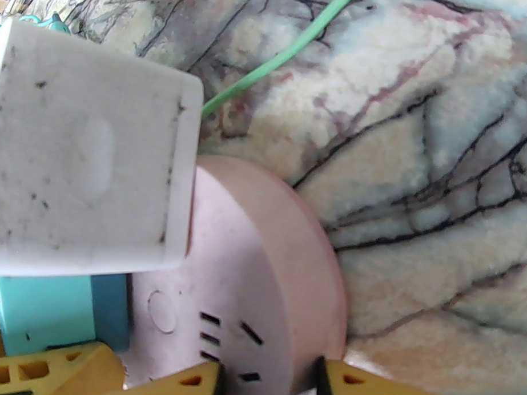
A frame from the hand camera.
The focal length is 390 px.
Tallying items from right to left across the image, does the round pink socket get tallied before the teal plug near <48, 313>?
Yes.

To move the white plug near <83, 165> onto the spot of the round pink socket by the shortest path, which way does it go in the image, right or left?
Right.

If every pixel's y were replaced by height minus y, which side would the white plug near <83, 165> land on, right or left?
Left.

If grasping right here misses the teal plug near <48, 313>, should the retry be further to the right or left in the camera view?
Left.

